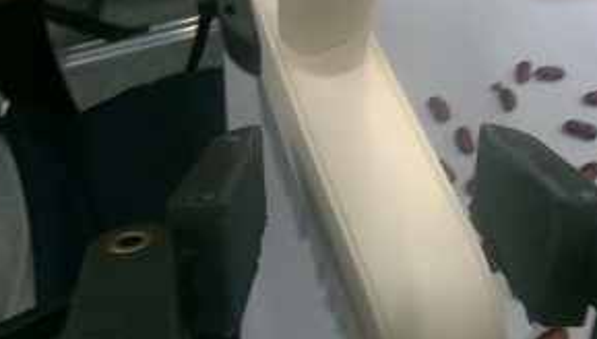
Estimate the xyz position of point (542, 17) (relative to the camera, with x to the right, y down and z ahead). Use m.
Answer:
(0.152, -0.095, 0.264)

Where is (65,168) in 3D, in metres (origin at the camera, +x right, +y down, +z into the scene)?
(-0.186, -0.001, 0.376)

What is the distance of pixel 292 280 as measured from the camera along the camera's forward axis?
21.5 centimetres

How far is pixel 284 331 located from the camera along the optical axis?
0.204 m

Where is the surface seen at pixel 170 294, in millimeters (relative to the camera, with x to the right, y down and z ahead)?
(-17, 17, 63)

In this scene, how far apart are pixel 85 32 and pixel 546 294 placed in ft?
4.991

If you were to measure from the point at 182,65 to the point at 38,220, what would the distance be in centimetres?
103.0

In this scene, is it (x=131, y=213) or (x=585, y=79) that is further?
(x=131, y=213)

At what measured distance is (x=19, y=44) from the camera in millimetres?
436

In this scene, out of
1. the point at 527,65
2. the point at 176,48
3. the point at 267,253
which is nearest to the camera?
the point at 267,253

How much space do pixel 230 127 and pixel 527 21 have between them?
7.64 inches

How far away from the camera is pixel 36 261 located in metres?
0.319

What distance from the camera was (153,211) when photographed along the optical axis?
0.358 m

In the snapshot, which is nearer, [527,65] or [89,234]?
[527,65]

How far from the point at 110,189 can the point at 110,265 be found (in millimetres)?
324

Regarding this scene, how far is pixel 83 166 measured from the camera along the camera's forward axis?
38.1cm

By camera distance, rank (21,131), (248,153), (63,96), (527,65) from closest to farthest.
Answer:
(248,153) → (527,65) → (21,131) → (63,96)

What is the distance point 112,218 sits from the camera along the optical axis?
0.358 m

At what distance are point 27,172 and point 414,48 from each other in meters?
0.301

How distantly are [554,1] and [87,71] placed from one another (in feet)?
4.460

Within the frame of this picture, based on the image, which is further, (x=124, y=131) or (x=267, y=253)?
(x=124, y=131)

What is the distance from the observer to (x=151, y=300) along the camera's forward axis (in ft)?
0.203

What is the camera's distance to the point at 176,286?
0.221 feet
